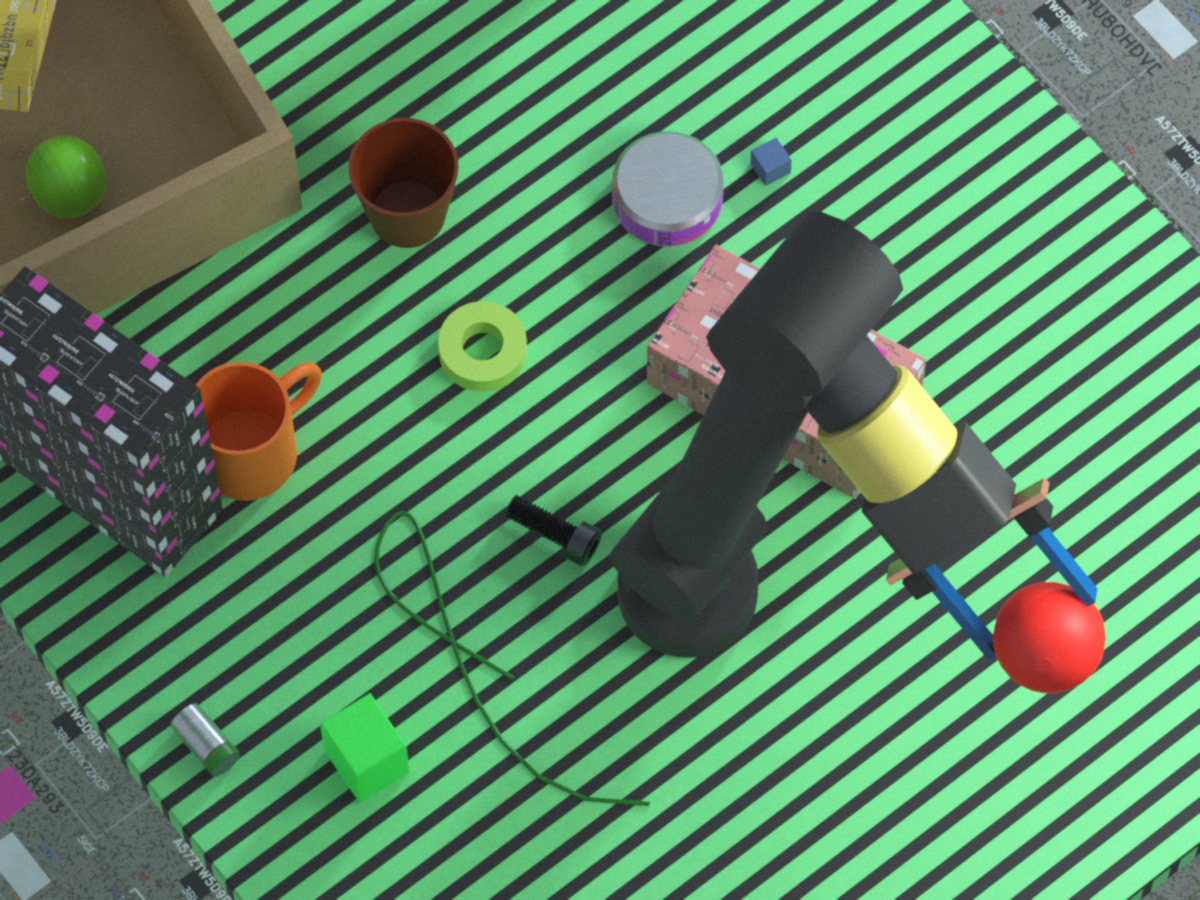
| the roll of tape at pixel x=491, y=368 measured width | 0.07m |
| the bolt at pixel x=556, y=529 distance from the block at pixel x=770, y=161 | 0.35m |
